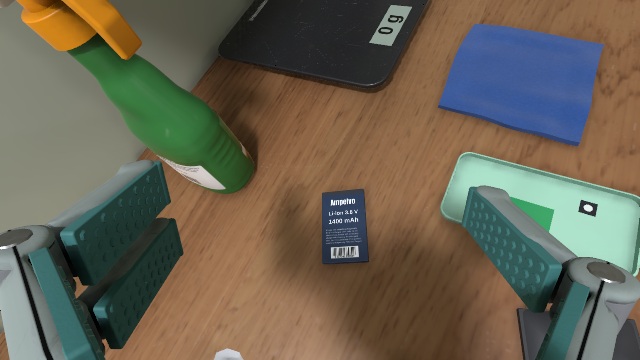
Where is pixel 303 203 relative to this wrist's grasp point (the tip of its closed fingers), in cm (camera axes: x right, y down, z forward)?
(-1.4, 1.0, 15.0)

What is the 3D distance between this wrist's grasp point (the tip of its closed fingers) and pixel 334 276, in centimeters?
13.1

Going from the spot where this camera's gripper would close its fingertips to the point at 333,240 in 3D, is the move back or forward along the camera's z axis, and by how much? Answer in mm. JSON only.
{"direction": "forward", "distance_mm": 123}

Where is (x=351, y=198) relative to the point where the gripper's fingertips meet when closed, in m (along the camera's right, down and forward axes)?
(0.027, 0.004, 0.136)

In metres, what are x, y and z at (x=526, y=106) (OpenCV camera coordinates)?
(0.175, -0.062, 0.270)

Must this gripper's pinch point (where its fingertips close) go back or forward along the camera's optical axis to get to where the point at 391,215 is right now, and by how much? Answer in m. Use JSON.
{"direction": "forward", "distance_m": 0.126}

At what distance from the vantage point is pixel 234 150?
0.890ft

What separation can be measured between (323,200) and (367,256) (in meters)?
0.06

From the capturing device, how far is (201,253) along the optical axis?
283mm

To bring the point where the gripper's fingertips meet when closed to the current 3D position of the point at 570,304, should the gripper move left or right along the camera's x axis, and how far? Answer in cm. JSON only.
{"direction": "right", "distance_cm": 5.8}

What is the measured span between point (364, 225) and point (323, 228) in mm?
34

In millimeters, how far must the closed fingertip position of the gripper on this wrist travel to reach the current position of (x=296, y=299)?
140

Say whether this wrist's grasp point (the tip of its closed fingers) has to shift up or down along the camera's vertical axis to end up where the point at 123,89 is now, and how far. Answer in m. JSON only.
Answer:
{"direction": "up", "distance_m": 0.069}

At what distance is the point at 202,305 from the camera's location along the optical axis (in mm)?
260

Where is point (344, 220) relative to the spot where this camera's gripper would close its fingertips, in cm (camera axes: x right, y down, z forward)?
(2.0, 2.2, 12.9)

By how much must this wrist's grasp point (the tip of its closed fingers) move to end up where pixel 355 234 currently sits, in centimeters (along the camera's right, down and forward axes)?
(2.8, 3.2, 12.1)

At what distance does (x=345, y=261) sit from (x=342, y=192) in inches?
2.33

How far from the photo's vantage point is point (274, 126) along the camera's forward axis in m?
0.33

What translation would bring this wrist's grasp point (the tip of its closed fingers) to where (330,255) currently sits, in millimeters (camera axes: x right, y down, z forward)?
(8, 48, 118)

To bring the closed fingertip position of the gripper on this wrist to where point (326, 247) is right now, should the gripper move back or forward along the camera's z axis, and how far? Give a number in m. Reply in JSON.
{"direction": "forward", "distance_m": 0.122}
